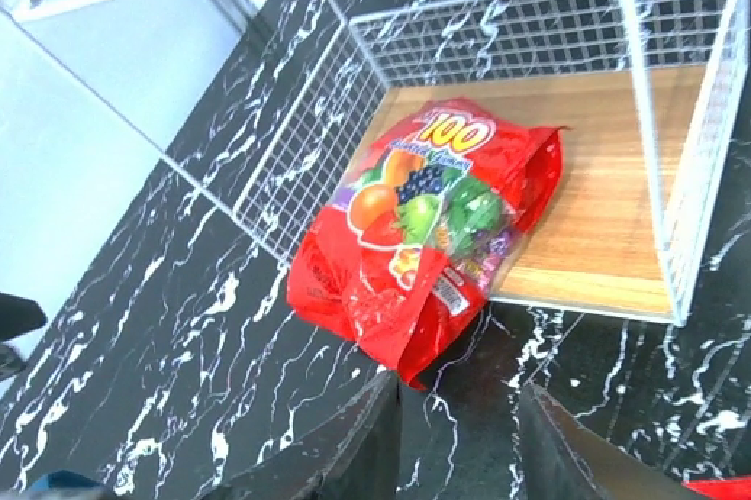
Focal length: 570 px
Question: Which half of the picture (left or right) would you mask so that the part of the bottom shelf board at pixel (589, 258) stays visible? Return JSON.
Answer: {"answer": "left"}

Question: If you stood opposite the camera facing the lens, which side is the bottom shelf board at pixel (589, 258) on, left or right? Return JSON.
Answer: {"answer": "left"}

